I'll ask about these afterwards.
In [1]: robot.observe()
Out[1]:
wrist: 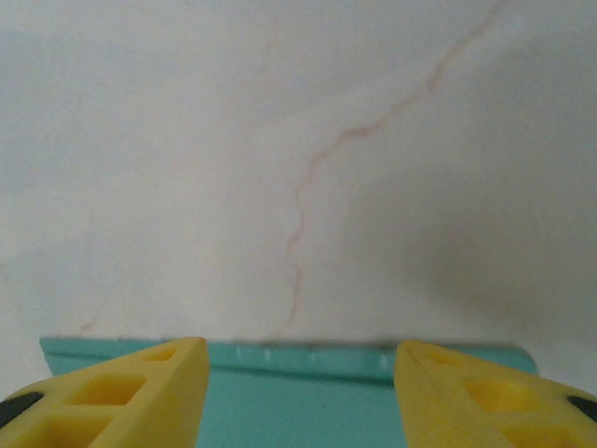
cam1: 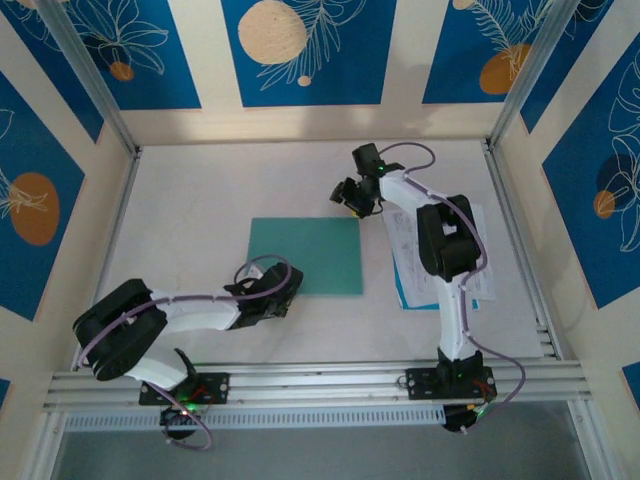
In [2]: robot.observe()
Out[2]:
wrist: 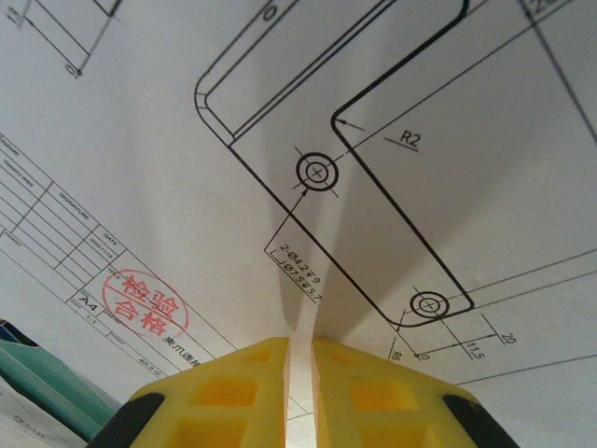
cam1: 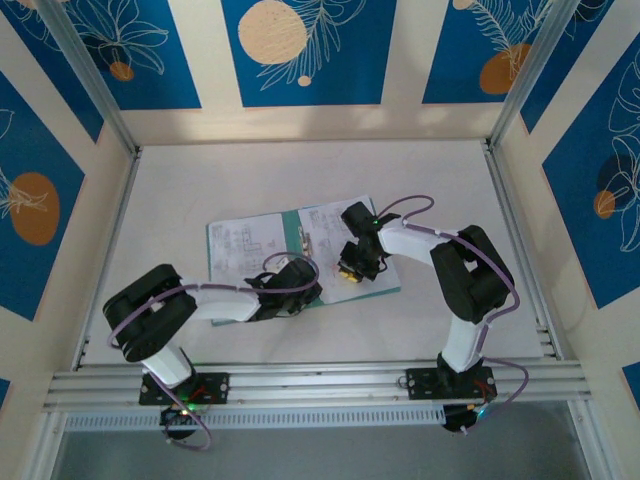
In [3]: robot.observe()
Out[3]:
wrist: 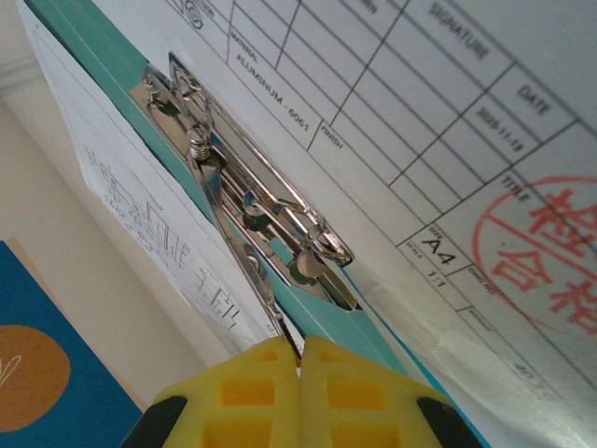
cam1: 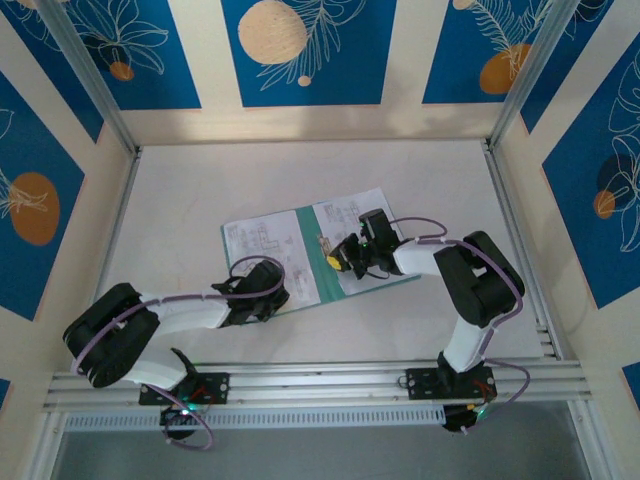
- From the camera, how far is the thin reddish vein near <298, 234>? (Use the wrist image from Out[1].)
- about 12.0 cm
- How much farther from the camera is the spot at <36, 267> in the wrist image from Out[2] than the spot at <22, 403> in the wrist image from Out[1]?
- 4.8 cm
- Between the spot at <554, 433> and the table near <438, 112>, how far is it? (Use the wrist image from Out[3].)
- about 7.1 cm
